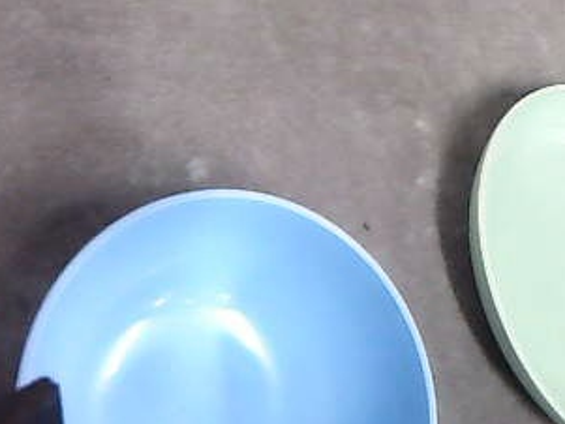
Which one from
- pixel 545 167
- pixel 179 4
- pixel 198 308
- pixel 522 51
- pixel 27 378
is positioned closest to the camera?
pixel 27 378

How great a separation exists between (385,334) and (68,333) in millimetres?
111

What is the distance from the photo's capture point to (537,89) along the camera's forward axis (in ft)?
1.53

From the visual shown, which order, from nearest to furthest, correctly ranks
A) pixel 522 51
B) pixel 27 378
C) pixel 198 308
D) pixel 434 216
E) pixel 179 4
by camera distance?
1. pixel 27 378
2. pixel 198 308
3. pixel 179 4
4. pixel 434 216
5. pixel 522 51

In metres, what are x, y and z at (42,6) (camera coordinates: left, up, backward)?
(0.091, 0.079, -0.338)

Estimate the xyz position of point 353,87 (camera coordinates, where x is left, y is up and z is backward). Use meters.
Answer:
(-0.034, 0.059, -0.400)

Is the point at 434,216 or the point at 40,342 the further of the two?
the point at 434,216

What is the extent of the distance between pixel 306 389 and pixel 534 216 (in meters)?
0.17

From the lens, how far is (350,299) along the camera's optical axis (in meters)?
0.31

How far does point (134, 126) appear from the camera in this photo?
34.0 cm

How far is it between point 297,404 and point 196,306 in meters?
0.05

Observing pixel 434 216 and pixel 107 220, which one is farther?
pixel 434 216

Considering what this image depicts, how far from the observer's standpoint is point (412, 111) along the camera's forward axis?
41.3 centimetres

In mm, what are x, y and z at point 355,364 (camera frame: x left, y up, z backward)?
(-27, -57, -315)

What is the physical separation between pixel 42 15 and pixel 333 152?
131 mm

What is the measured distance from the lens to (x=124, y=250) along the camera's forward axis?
0.28 meters

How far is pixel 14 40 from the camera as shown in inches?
12.92

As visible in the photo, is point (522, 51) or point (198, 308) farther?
point (522, 51)

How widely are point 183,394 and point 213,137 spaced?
0.350 ft

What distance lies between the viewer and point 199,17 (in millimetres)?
372

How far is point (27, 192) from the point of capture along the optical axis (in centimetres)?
31.3

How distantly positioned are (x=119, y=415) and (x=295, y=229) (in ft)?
0.28

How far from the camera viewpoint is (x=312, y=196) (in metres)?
0.37
